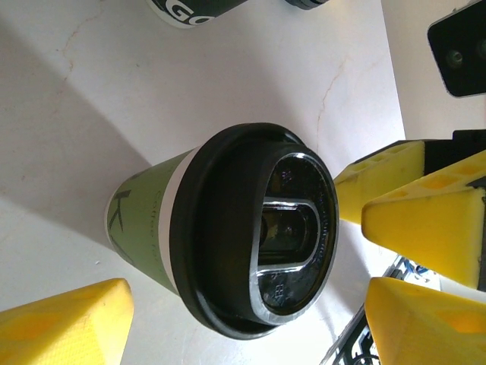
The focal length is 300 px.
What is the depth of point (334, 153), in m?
0.388
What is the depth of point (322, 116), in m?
0.374
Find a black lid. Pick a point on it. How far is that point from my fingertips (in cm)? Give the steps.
Where the fingertips would meet: at (248, 293), depth: about 9.4 cm
Black lid: at (254, 220), depth: about 9.2 cm
Ahead = object depth - fingertip depth = 9.2 - 9.4 = -0.2 cm
Right of the fingertips: about 0.2 cm
Down from the fingertips: about -2.3 cm
Total distance = sqrt(ahead^2 + right^2 + down^2) = sqrt((-0.2)^2 + 0.2^2 + (-2.3)^2) = 2.3 cm
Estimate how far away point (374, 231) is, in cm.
11.5
